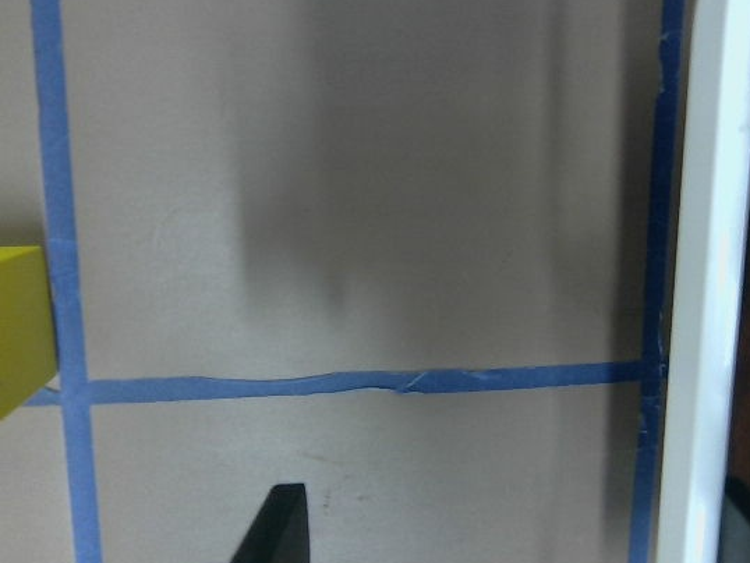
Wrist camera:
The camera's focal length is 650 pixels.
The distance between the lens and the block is 227 mm.
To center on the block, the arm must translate left.
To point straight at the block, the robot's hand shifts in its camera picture up.
